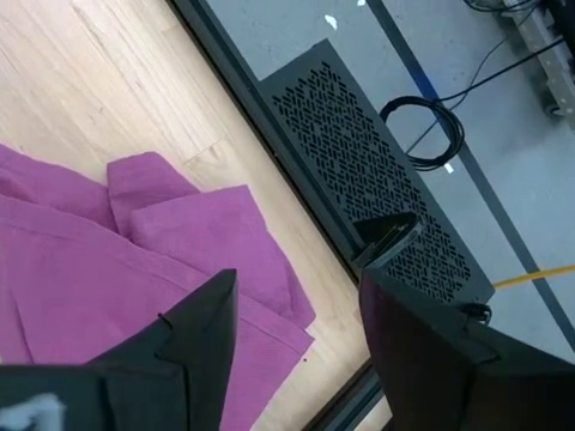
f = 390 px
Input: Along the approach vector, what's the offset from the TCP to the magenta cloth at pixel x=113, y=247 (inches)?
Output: 4.6 inches
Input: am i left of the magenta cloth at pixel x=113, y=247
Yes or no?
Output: no
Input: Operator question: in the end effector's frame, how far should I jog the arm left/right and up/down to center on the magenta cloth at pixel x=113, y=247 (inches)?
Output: left 3.9 inches, then down 1.7 inches
